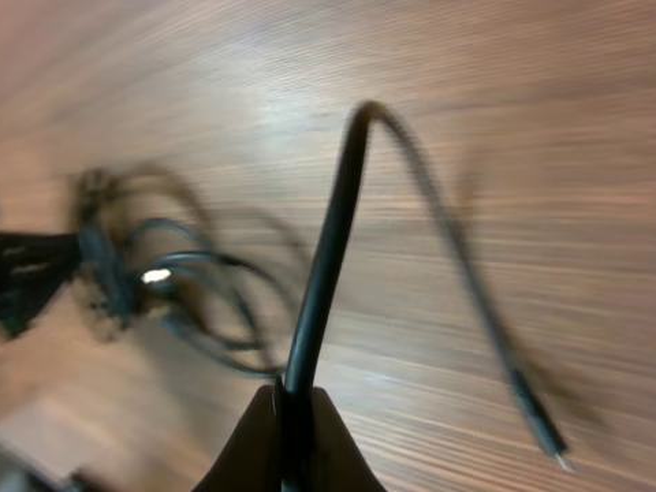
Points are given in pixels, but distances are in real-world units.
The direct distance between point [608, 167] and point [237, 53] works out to 20.5cm.
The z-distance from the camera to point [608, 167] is 18.5cm.
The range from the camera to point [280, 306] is 30.0cm.
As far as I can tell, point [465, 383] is 24.3cm from the camera.
